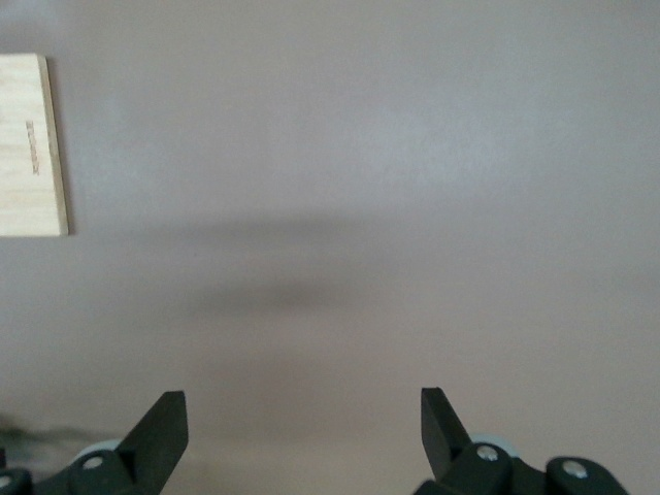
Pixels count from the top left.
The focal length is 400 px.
Query: At what distance from the camera does pixel (125, 89) appear?
Result: 52.6 cm
Query: Straight-line distance, pixel (130, 250) to pixel (530, 192)?
Result: 54.6 cm
Query: Give me the depth of pixel (130, 250).
Result: 56.4 cm
Query: What's the depth of pixel (530, 192) in this frame?
Result: 50.2 cm
Query: Give the depth of pixel (332, 263) relative to the camera.
Result: 54.1 cm
Query: Please determine how far apart pixel (332, 263) and pixel (600, 52) are.
Result: 41.1 cm
